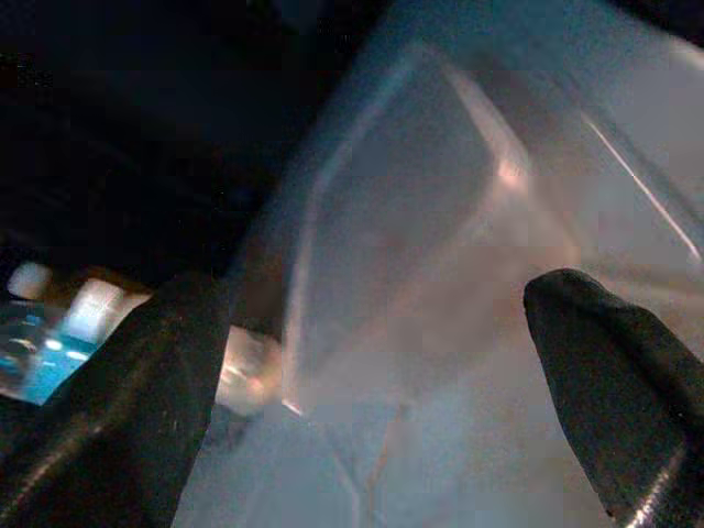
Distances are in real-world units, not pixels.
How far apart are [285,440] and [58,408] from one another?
0.217m

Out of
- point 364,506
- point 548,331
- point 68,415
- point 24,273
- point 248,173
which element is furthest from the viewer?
point 248,173

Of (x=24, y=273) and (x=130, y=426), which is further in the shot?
(x=24, y=273)

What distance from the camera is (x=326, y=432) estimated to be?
21.3cm

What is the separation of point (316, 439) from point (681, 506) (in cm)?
18.3

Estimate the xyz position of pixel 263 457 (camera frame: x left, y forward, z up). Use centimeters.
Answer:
(5.5, 27.4, -12.3)

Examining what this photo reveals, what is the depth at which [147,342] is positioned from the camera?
0.065 m

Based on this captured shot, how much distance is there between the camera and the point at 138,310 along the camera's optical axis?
7.3 cm

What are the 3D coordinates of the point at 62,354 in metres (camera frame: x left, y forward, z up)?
(0.191, 0.292, -0.063)

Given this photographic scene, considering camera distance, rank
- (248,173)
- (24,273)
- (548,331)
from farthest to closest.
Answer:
(248,173) → (24,273) → (548,331)

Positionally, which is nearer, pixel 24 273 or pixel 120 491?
pixel 120 491

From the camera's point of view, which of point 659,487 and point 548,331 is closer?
point 659,487

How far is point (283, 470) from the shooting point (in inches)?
9.34

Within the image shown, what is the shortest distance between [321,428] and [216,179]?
2.461ft

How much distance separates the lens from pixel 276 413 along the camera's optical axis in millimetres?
293

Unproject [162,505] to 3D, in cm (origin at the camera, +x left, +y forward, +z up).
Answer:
(2.8, 6.5, -3.6)

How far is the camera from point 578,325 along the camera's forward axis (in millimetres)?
78

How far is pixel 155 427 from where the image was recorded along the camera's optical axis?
0.062 m

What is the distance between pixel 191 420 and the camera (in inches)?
2.92

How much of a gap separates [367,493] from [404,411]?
1.29 inches

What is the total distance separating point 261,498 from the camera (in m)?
0.246

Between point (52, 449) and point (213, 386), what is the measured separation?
0.035 meters

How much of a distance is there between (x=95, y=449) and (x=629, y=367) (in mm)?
73
